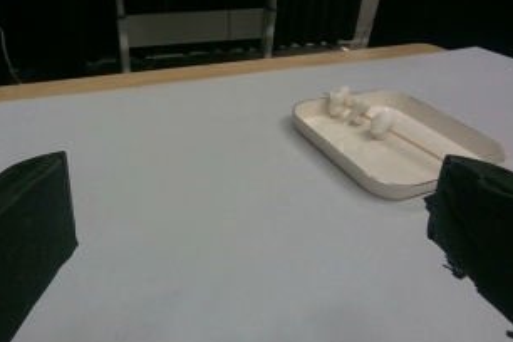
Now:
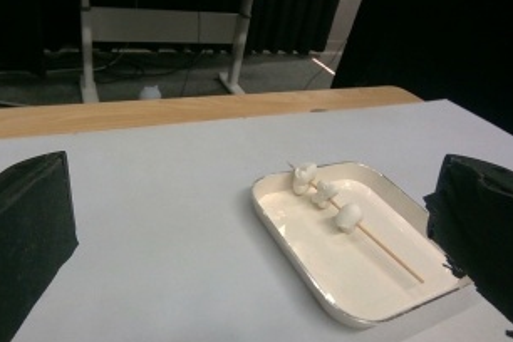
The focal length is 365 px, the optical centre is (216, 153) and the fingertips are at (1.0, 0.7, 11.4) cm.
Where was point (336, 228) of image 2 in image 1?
[371, 137]
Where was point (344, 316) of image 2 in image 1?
[384, 190]
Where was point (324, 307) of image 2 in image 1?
[367, 189]
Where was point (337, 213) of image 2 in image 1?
[371, 124]
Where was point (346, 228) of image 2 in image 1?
[379, 134]
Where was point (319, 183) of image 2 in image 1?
[352, 102]
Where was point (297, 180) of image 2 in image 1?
[332, 102]
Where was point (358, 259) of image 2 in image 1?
[393, 156]
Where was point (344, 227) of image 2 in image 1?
[377, 132]
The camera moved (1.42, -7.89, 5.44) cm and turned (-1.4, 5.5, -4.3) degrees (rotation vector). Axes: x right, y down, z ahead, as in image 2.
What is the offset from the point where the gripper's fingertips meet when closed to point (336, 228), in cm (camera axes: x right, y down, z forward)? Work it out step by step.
Match in image 1: (371, 137)
Lens distortion: small
Without the rotation = (371, 137) rotated by (1.4, -5.5, 4.3) degrees = (332, 139)
Shift in y = 139 - 228 = -89 px
Pixels from centre = 139 - 153 = -14 px
Depth = (focal length × move down - pixels from centre × move ahead) / shift = (365 × (-7.89) - (-14) × 5.44) / (-89) = (-2879.85 - (-76.16)) / (-89) = -2803.69 / (-89) = 31.5 cm
Right of the camera = (x - centre x) × depth / focal length = (336 - 216) × 31.5 / 365 = 10.4 cm
Down from the camera = (y - centre y) × depth / focal length = (228 - 153) × 31.5 / 365 = 6.5 cm
Offset = (right, down, depth) - fingertips = (10.4, 6.5, 31.5) - (1.0, 0.7, 11.4) = (9.4, 5.8, 20.1) cm
If I closed now, would that point be between the fingertips? no
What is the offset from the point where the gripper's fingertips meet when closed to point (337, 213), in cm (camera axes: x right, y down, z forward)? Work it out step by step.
Match in image 1: (371, 124)
Lens distortion: small
Without the rotation = (371, 124) rotated by (1.4, -5.5, 4.3) degrees = (333, 126)
Shift in y = 126 - 213 = -87 px
Pixels from centre = 126 - 153 = -27 px
Depth = (focal length × move down - pixels from centre × move ahead) / shift = (365 × (-7.89) - (-27) × 5.44) / (-87) = (-2879.85 - (-146.88)) / (-87) = -2732.97 / (-87) = 31.4 cm
Right of the camera = (x - centre x) × depth / focal length = (337 - 216) × 31.4 / 365 = 10.4 cm
Down from the camera = (y - centre y) × depth / focal length = (213 - 153) × 31.4 / 365 = 5.2 cm
Offset = (right, down, depth) - fingertips = (10.4, 5.2, 31.4) - (1.0, 0.7, 11.4) = (9.4, 4.5, 20.0) cm
If I closed now, would that point be between the fingertips? no
